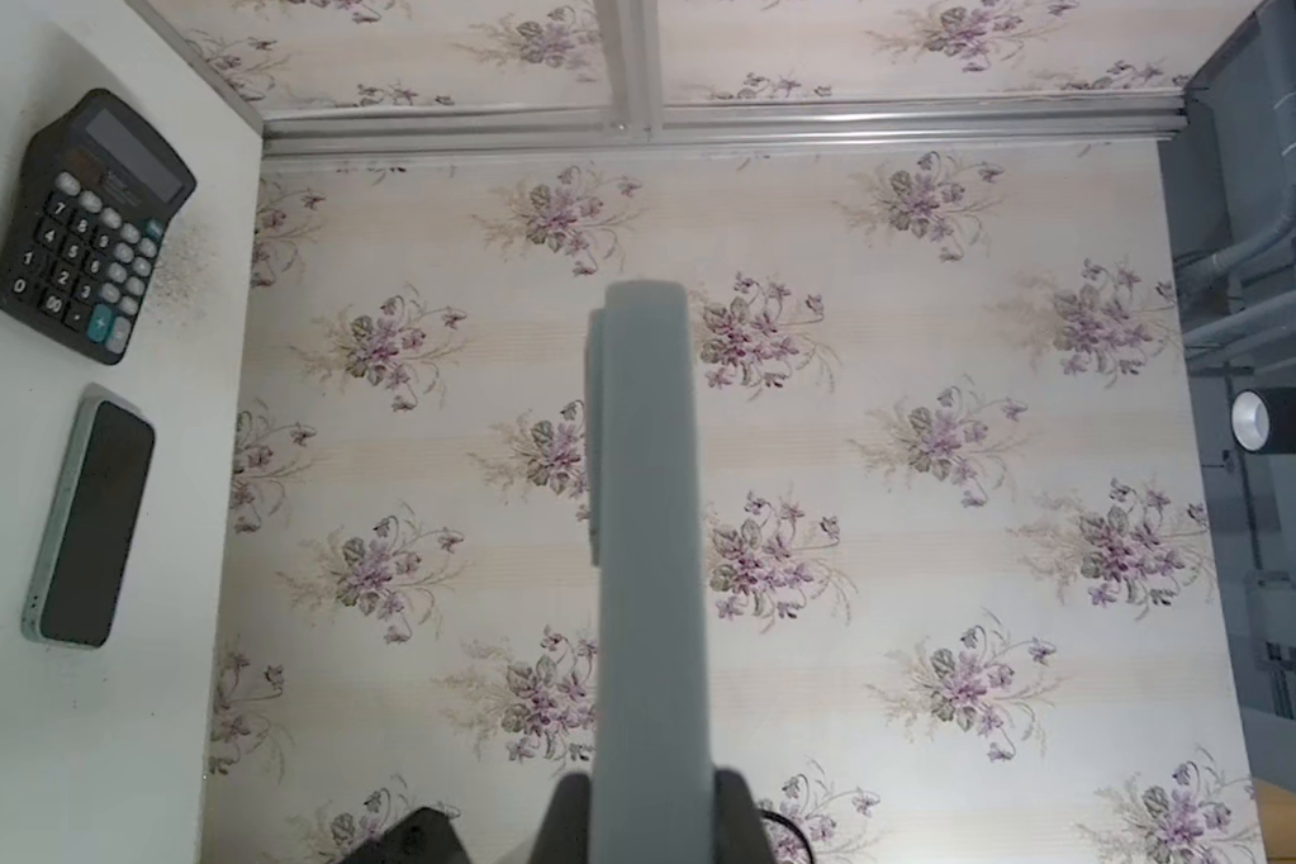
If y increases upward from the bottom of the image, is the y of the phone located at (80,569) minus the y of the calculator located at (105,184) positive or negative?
negative
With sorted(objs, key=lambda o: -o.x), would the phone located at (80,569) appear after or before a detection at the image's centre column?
after
